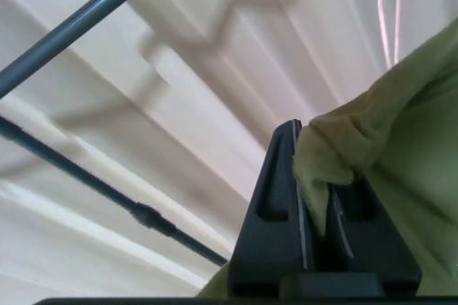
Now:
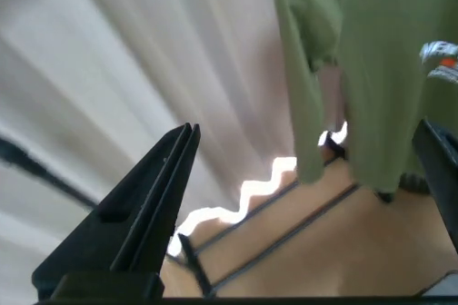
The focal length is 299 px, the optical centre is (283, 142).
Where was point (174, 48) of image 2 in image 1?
[279, 105]
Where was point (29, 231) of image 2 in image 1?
[175, 267]
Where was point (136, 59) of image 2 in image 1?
[243, 124]
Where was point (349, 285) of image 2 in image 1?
out of view
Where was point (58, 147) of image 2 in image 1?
[190, 201]
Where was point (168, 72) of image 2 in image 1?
[275, 127]
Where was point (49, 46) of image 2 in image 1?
[180, 120]
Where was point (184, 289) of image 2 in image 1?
out of view
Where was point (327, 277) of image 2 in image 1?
out of view
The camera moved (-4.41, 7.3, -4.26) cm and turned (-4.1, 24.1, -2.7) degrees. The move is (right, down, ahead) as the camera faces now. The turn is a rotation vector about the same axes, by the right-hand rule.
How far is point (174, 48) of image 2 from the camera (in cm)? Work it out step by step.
Same point in image 1: (279, 105)
Lens distortion: small
With the camera's turn undone = (279, 105) rotated by (4.1, -24.1, 2.7) degrees = (146, 74)
Disparity in x = 146 - 174 = -28 px
Pixels from centre = 146 - 283 = -137 px
Depth = (focal length * move right - pixels from centre * move ahead) / disparity = (299 * (-4.41) - (-137) * (-4.26)) / (-28) = (-1318.59 - 583.62) / (-28) = -1902.21 / (-28) = 67.9 cm
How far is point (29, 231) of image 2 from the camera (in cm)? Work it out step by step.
Same point in image 1: (175, 267)
Lens distortion: too large to triangulate
Depth ≈ 76.3 cm
